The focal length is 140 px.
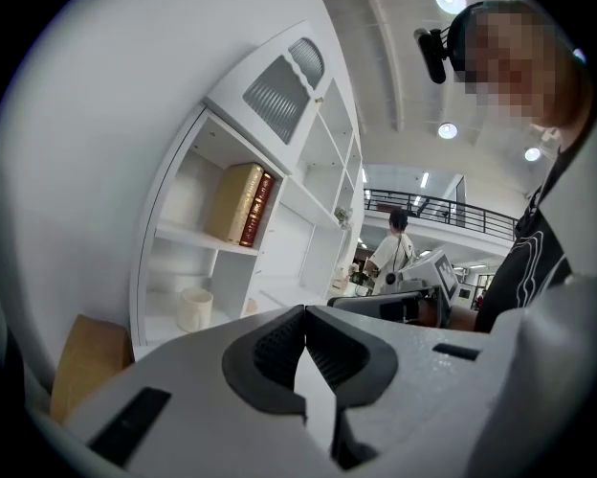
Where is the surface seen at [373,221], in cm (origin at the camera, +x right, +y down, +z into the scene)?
(248.3, -56.9, 442.8)

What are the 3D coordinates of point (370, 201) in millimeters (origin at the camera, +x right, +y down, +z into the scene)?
(2611, -1352, 4800)

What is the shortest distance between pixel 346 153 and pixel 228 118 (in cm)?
74.4

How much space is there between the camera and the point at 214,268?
50.5 cm

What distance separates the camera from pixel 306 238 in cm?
106.0

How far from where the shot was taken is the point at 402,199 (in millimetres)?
4159

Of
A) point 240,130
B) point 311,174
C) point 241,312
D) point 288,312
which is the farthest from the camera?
point 311,174

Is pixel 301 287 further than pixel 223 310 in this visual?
Yes

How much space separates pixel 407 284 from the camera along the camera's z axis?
165mm

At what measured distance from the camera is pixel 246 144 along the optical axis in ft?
0.940

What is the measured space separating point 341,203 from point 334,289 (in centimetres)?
87.2

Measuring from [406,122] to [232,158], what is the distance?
20.923 feet

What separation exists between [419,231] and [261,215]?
4.891 m

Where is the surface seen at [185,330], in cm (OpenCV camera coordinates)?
(-28.7, 23.3, 27.5)

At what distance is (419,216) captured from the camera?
3.833 m

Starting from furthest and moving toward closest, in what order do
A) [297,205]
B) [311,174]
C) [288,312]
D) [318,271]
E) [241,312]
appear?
[318,271], [311,174], [297,205], [241,312], [288,312]

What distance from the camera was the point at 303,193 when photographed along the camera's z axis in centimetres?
52.5

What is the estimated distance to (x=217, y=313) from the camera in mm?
402

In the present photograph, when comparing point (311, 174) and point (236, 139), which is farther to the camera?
point (311, 174)

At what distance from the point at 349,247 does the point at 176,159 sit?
209.9 centimetres

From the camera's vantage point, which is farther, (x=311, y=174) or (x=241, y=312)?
(x=311, y=174)

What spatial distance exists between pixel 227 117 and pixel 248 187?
172mm

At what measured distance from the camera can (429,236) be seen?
340.2 centimetres
